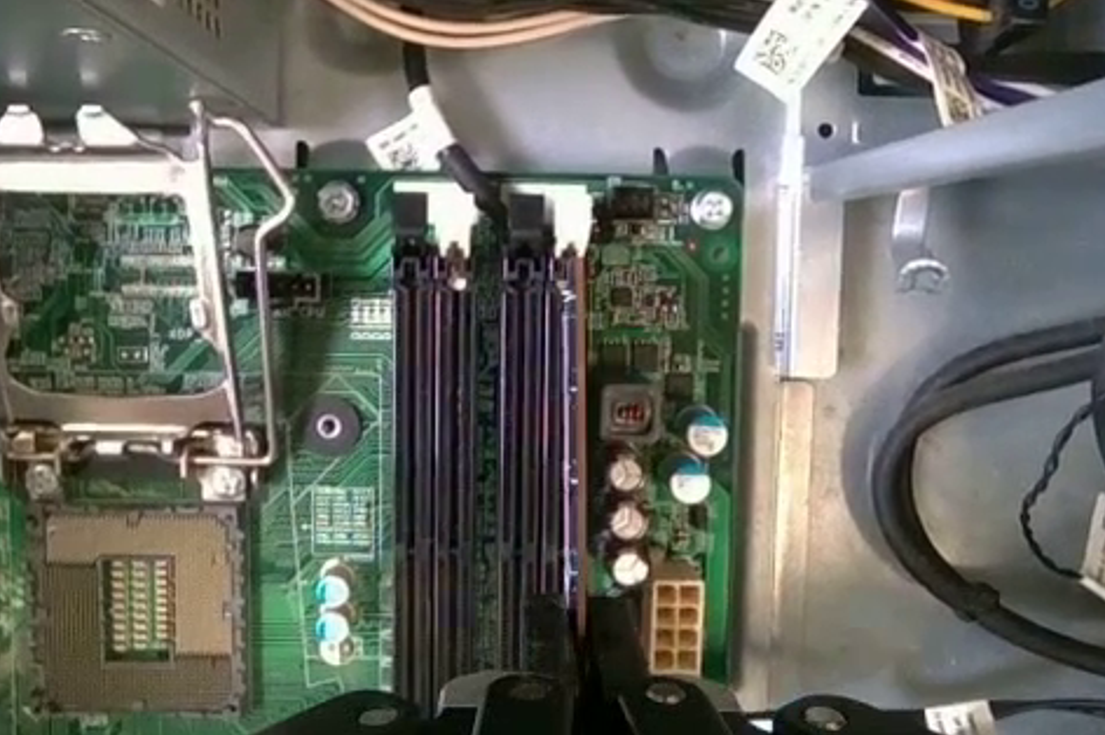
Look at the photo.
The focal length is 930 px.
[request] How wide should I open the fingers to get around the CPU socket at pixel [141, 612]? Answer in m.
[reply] It's about 0.040 m across.
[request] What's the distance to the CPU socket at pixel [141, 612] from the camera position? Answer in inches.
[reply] 7.1 in from the camera.
